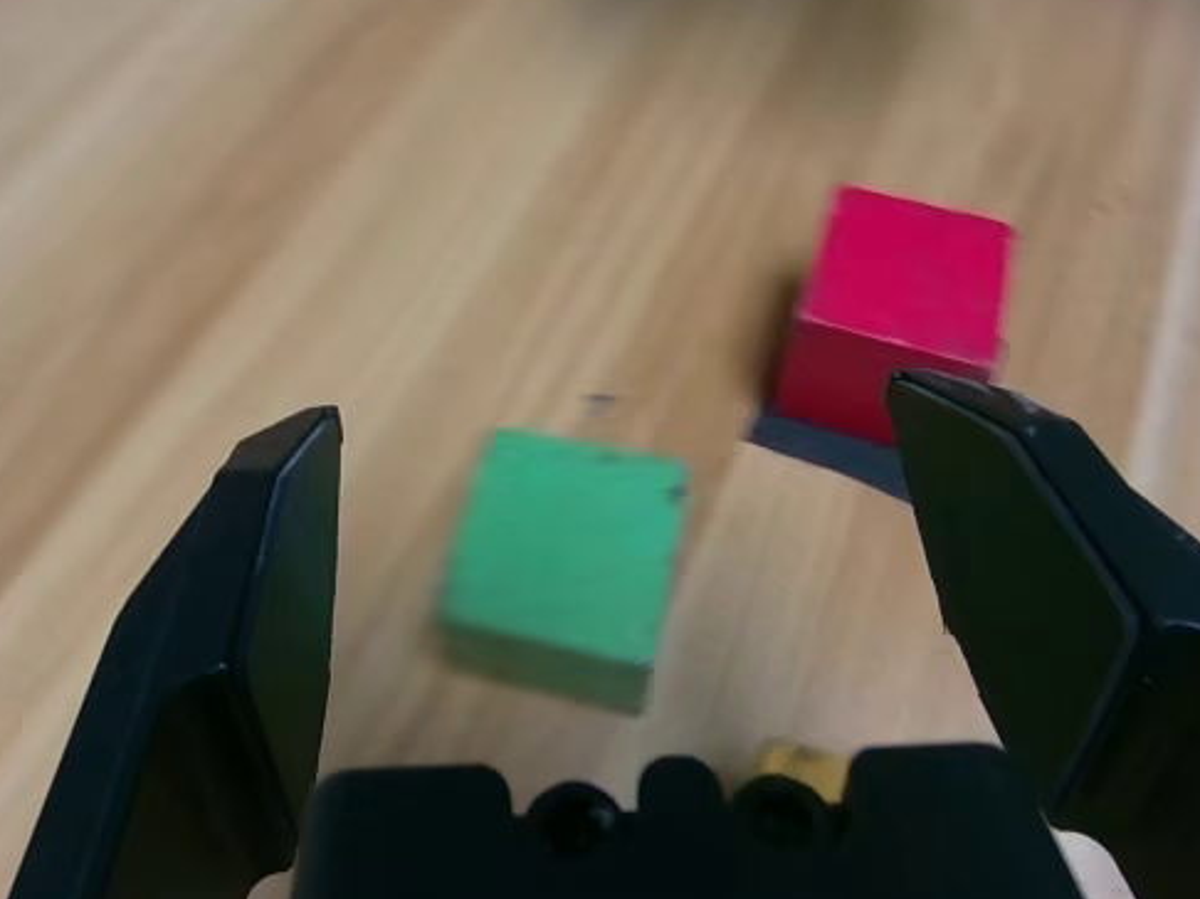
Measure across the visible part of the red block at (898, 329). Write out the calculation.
Physical size ≈ 5.4 cm
Edge pixels: (870, 441), (929, 206)
Size in the image = √((929 - 870)² + (441 - 206)²) = 242 px
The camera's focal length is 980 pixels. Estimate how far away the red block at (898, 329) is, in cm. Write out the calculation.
Depth = focal length · physical size / size in the image = 980 · 5.4 / 242 = 21.9 cm
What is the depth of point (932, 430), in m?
0.11
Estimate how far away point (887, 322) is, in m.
0.20
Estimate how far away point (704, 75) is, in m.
0.30
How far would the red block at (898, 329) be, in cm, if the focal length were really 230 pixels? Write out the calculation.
Depth = focal length · physical size / size in the image = 230 · 5.4 / 242 = 5.1 cm
